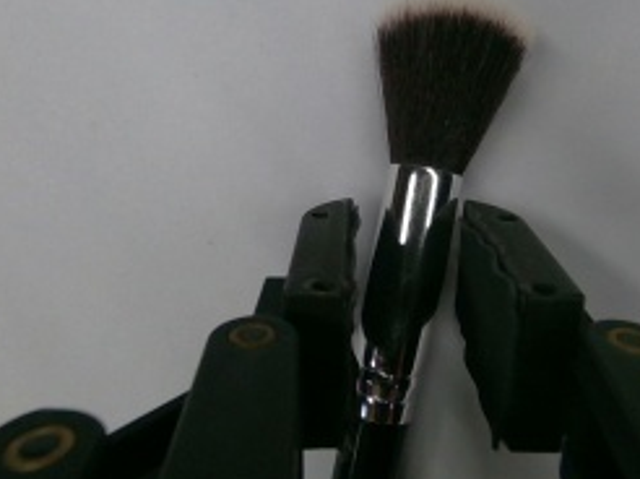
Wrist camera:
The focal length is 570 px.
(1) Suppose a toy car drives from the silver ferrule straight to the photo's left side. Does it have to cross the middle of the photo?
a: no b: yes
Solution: b
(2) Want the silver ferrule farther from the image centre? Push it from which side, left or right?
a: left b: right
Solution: a
